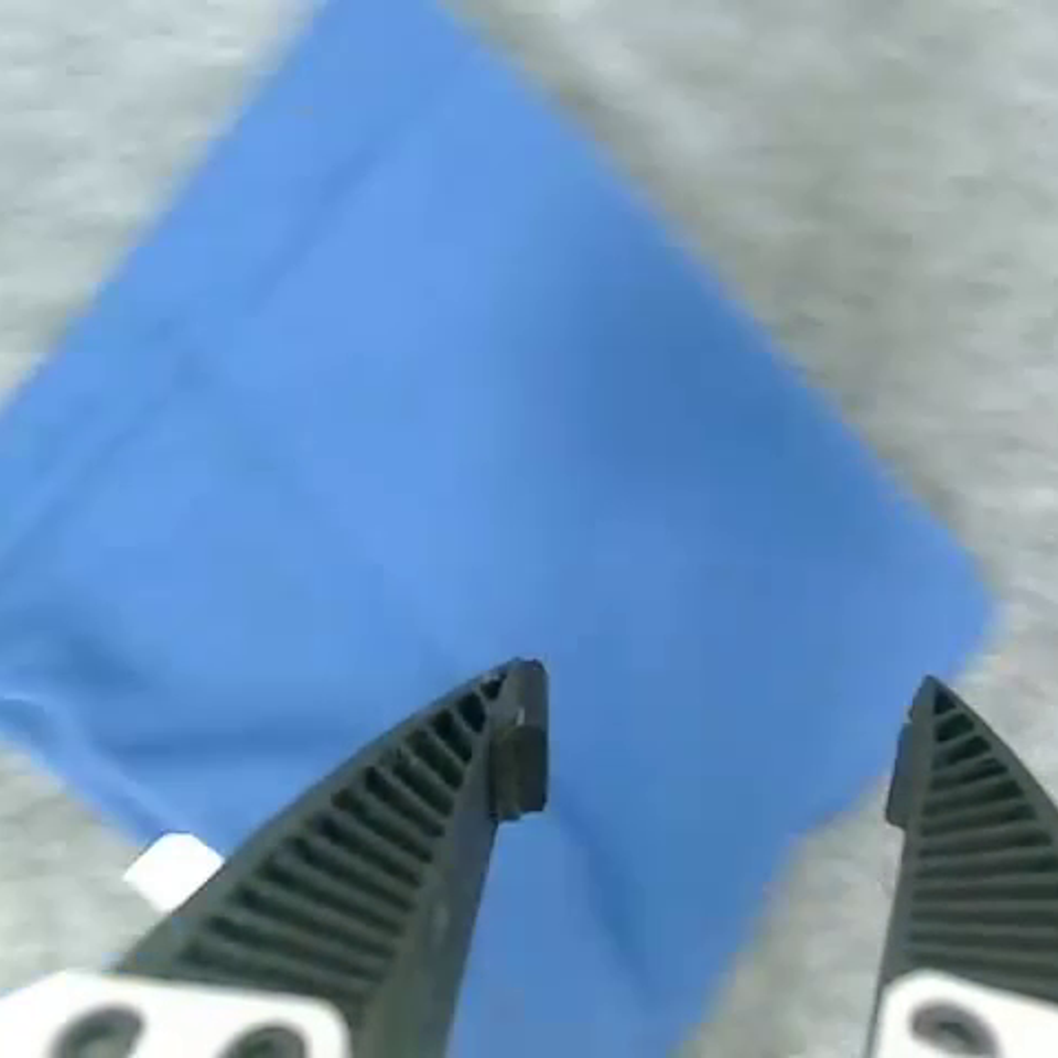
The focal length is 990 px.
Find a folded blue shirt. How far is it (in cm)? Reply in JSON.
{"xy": [466, 422], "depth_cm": 19.8}
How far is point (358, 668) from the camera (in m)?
0.20
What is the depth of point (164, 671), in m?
0.20
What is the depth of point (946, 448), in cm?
20.4
